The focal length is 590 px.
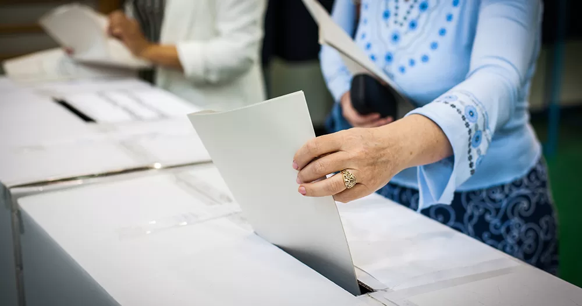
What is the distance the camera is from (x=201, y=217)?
877mm

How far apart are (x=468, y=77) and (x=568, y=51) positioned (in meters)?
3.96

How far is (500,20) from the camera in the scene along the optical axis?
88 cm

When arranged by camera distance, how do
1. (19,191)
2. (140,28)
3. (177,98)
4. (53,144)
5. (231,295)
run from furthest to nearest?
(140,28) → (177,98) → (53,144) → (19,191) → (231,295)

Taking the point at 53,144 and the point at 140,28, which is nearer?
the point at 53,144

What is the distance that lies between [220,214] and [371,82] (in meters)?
0.37

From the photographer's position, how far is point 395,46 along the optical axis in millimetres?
1070

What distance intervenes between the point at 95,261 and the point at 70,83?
4.53 ft

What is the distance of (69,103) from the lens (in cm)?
166

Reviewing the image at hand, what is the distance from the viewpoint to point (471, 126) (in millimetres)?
815

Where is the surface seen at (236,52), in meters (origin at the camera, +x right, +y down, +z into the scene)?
(-0.17, -0.30, 1.79)

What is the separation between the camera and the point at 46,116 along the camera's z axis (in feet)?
4.84

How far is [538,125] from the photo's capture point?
4.18 m

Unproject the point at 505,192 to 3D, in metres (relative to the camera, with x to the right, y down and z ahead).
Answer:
(0.38, 0.07, 1.04)

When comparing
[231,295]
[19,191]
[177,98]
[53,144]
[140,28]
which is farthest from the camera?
[140,28]

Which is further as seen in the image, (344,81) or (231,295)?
(344,81)

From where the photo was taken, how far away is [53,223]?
0.84m

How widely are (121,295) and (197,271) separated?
96 millimetres

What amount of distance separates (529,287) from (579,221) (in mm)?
2217

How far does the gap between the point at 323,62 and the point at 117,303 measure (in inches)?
32.3

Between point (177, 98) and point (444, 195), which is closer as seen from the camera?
point (444, 195)

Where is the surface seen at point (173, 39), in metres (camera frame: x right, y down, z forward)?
(-0.38, -0.36, 1.87)

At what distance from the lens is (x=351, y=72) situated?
109 centimetres
